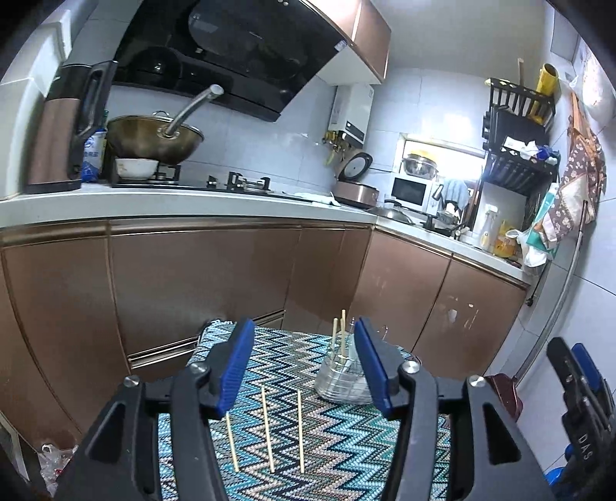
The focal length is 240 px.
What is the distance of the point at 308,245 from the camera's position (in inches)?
32.42

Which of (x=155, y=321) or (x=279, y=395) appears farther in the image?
(x=155, y=321)

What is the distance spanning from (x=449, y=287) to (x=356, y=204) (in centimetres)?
84.4

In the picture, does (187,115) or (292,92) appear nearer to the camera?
(187,115)

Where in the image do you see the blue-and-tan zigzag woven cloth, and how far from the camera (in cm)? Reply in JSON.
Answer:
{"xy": [339, 454], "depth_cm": 30.2}

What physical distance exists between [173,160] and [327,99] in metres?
1.26

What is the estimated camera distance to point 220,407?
0.07 m

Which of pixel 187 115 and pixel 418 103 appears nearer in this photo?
pixel 187 115

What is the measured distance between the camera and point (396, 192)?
1.61m

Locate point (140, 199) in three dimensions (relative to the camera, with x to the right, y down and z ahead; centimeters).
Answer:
(-30.4, -11.1, 35.0)

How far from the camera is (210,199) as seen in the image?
47.0 cm

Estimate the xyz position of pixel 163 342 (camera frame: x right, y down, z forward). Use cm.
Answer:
(-35.5, 20.8, 49.1)

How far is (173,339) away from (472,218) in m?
1.73

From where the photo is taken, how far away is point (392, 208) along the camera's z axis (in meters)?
1.26

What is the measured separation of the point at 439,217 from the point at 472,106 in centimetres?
97.2

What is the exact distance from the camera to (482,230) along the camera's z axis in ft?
4.10

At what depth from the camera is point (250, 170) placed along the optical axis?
45.81 inches

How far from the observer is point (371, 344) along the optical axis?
10.1 centimetres
